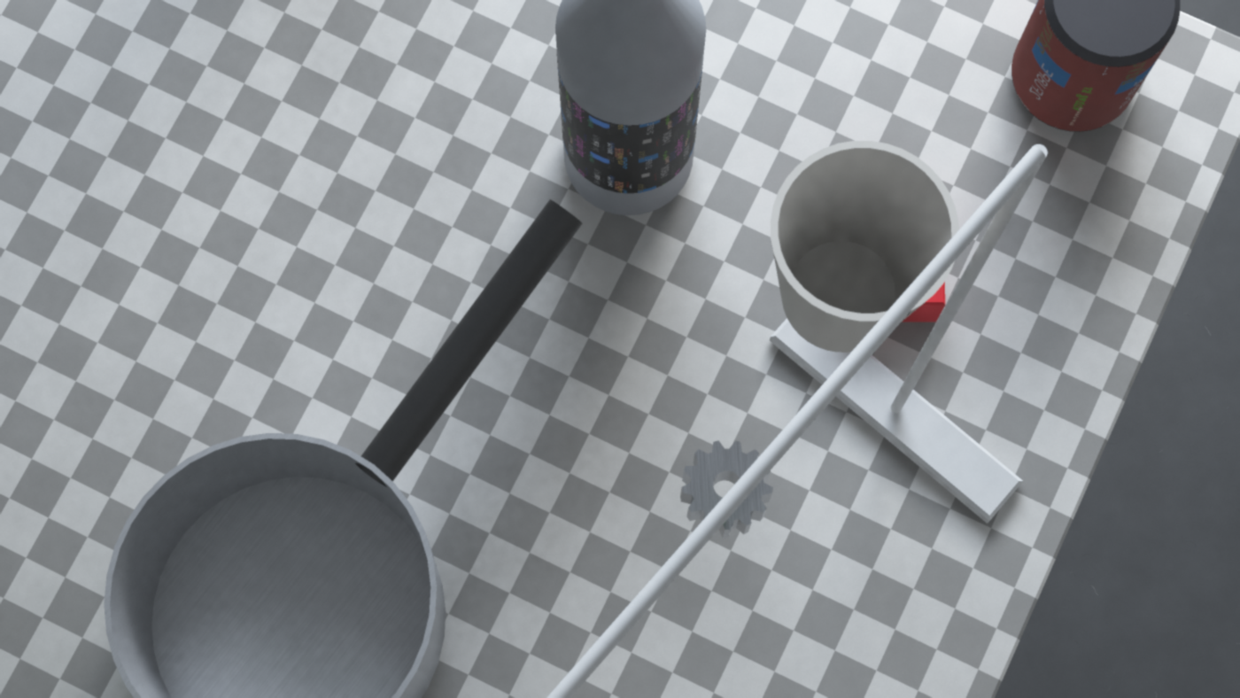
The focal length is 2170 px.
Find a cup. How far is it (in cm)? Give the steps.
Position in the image: (856, 238)
Opposite edges: (783, 305), (914, 156)
Apparent size = √((914 − 783)² + (305 − 156)²) = 198 px
Physical size ≈ 7.9 cm
Depth = focal length × physical size ÷ apparent size = 2170 × 7.9 ÷ 198 = 86.6 cm
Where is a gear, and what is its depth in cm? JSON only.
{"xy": [723, 470], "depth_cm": 79.8}
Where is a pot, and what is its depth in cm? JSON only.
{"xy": [304, 543], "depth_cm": 120.8}
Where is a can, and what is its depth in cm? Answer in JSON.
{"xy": [1088, 58], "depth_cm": 117.1}
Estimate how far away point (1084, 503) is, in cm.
191.1
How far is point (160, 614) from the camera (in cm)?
119.8
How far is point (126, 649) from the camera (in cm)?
112.4
